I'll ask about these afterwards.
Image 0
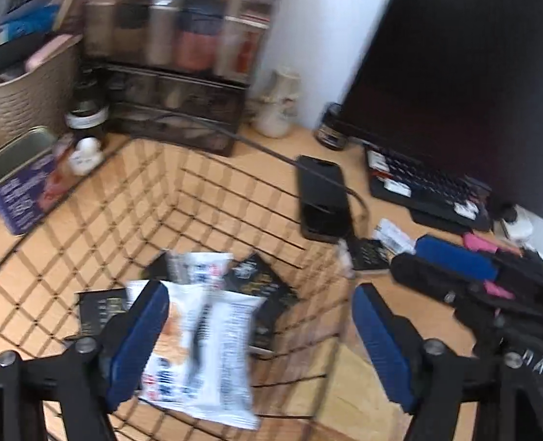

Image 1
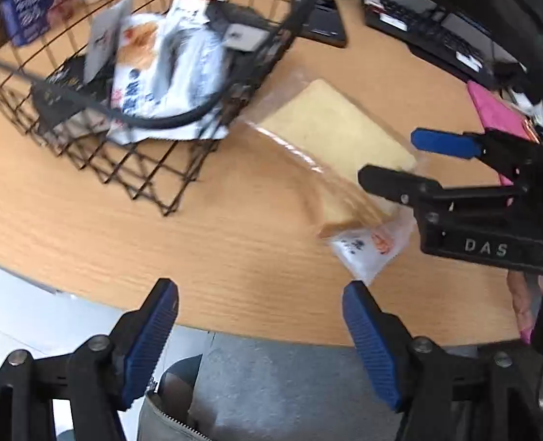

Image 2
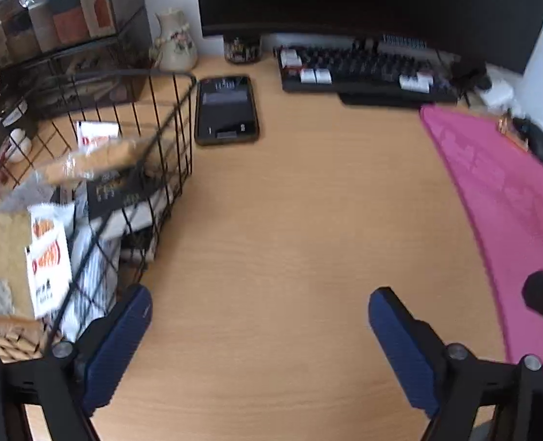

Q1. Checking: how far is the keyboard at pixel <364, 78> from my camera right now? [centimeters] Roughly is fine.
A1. 41

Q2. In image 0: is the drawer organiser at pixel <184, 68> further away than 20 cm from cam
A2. yes

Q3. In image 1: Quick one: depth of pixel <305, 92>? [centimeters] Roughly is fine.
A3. 22

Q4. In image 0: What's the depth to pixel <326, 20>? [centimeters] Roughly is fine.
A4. 38

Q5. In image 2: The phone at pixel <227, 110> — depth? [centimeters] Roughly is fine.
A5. 37

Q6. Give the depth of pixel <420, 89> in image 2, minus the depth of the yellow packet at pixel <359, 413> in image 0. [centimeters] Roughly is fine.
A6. 16

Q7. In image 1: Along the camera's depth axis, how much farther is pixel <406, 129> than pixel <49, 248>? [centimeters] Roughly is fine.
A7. 13

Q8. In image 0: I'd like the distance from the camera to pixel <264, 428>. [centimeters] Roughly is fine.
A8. 22

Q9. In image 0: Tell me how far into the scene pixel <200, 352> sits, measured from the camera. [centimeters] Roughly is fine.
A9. 20

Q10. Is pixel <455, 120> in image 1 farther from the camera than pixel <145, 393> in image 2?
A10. yes

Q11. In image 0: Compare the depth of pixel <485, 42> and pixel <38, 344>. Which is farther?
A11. pixel <485, 42>

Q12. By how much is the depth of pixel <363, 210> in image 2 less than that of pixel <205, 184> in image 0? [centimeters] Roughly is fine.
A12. 8

